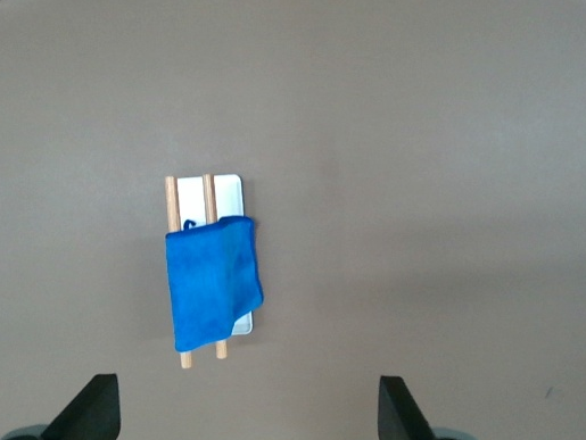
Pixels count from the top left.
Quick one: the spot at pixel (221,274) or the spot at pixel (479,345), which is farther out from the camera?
the spot at pixel (479,345)
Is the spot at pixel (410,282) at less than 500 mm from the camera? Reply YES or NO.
NO
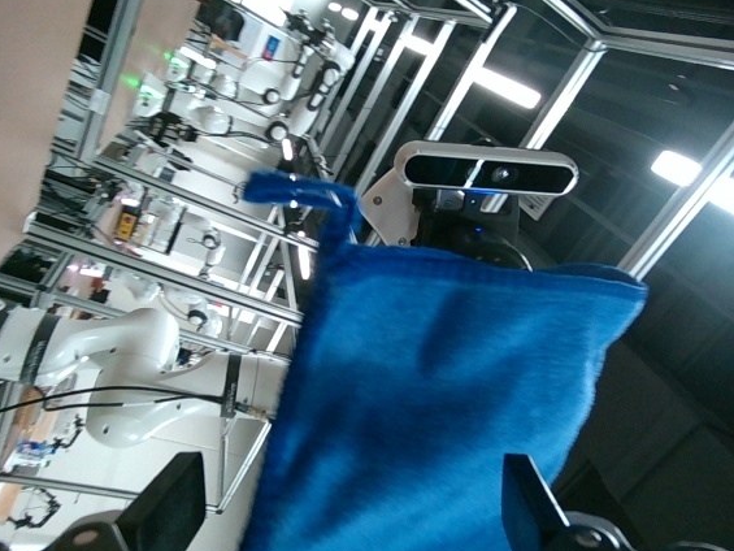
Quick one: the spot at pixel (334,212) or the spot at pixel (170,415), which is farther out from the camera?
the spot at pixel (170,415)
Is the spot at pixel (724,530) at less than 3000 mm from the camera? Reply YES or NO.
YES
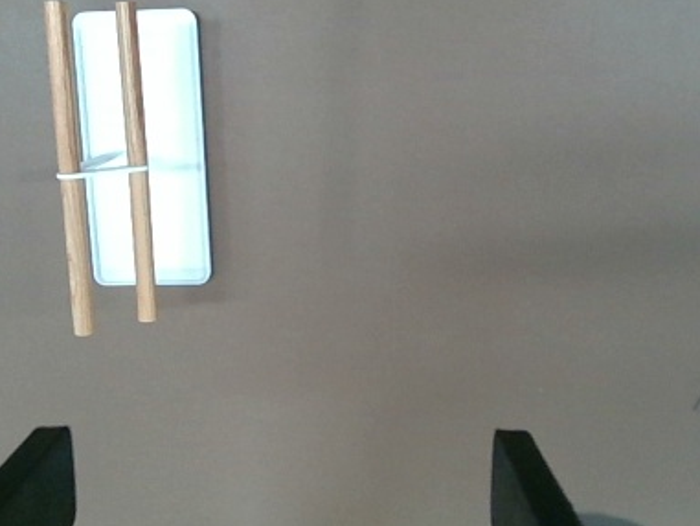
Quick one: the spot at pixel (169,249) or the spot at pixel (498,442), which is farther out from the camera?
the spot at pixel (169,249)
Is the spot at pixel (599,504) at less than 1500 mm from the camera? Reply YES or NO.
YES
